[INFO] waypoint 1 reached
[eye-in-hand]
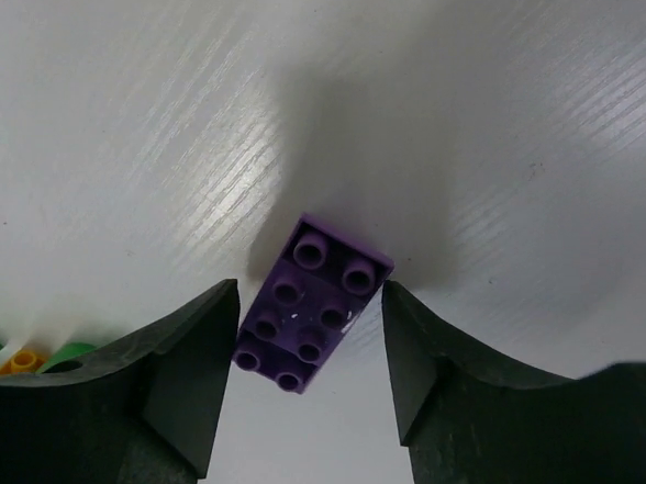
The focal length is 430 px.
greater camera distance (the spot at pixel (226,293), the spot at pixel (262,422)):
The spot at pixel (262,422).
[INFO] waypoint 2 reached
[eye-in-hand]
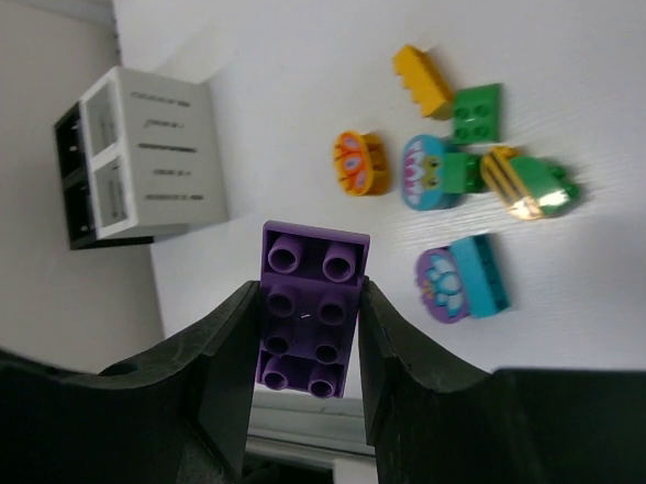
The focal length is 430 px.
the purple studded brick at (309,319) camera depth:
13.4 cm.
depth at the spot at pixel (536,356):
33.6 cm.
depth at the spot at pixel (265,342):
13.6 cm.
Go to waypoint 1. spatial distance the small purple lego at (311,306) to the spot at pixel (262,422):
8.2 cm.
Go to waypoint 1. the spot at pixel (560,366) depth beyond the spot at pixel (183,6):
3.3 cm.
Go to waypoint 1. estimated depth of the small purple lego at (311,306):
13.6 cm.
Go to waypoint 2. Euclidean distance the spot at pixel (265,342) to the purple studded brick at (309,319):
1.6 cm.
